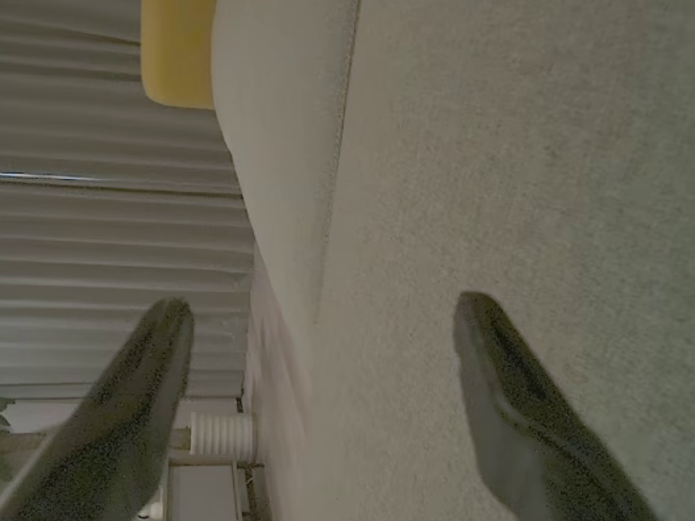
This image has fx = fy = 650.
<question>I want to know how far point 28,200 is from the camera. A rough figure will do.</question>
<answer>Approx. 3.7 metres.</answer>
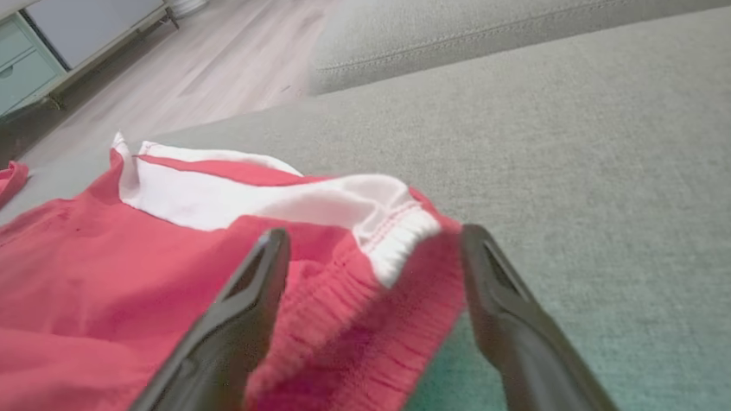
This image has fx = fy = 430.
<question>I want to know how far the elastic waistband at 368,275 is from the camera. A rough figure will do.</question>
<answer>Approx. 0.1 metres.</answer>
